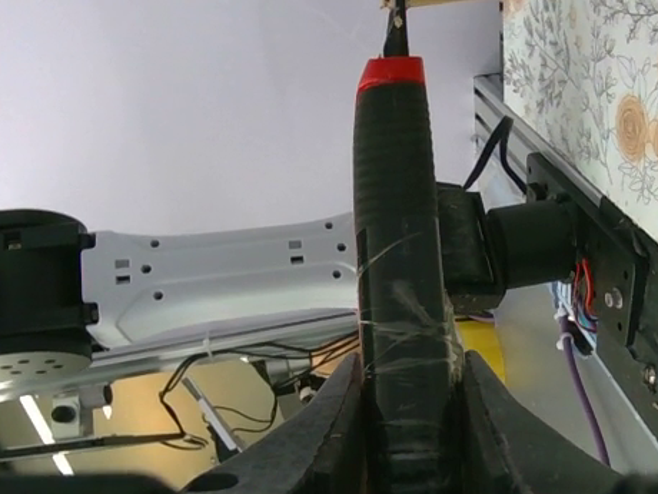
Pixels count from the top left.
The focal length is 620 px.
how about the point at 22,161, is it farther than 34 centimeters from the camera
Yes
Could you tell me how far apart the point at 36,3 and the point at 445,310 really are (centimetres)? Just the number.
66.5
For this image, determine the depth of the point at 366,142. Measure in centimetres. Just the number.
12.4
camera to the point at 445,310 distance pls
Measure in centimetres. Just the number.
11.3
